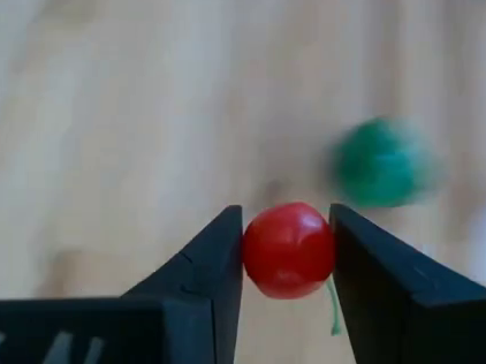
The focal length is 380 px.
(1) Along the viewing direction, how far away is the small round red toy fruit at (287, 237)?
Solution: 9.1 centimeters.
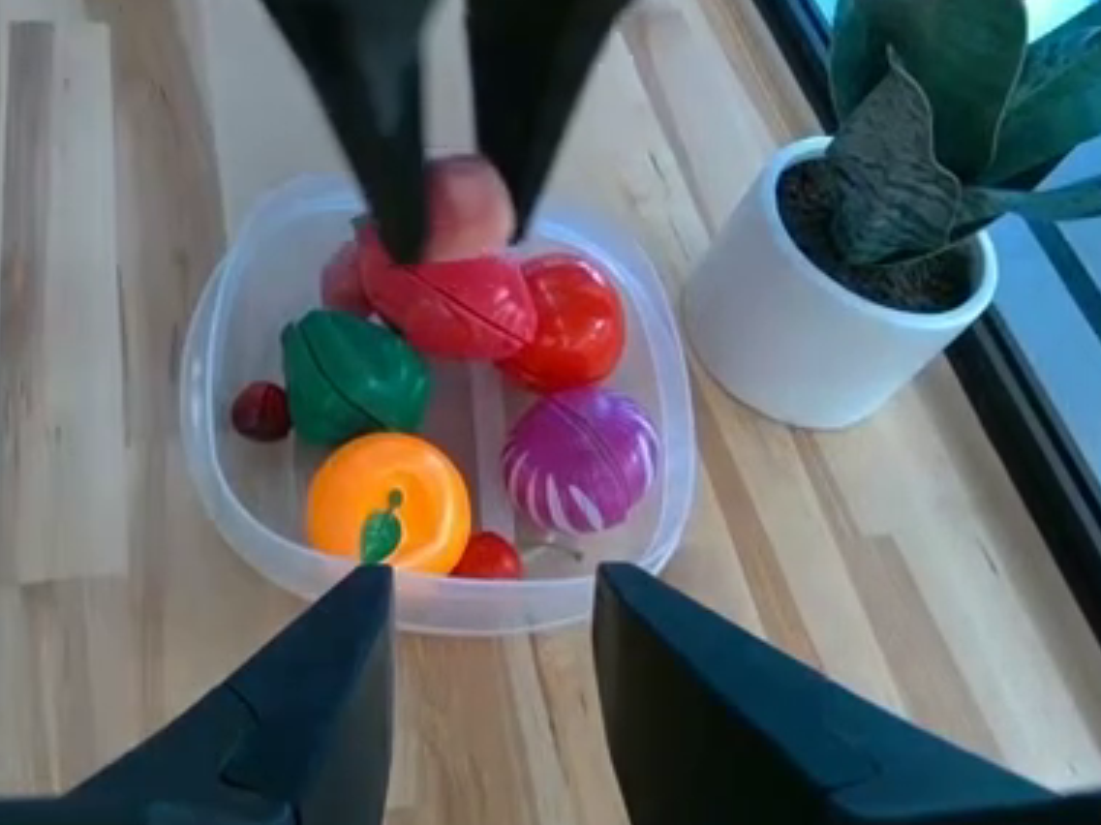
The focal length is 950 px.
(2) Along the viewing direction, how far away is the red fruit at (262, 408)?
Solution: 33.4 centimeters.
